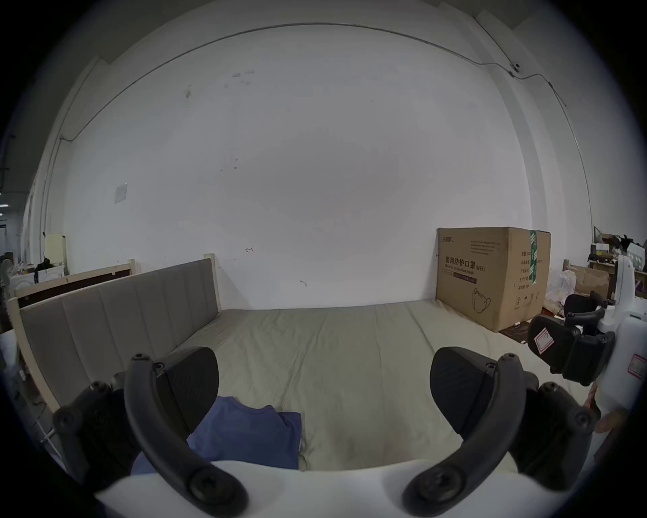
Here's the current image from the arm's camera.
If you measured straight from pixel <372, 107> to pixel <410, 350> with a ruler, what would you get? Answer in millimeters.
About 1472 millimeters

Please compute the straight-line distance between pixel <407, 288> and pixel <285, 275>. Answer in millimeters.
About 807 millimeters

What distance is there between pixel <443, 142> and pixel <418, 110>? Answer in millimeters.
About 307 millimeters

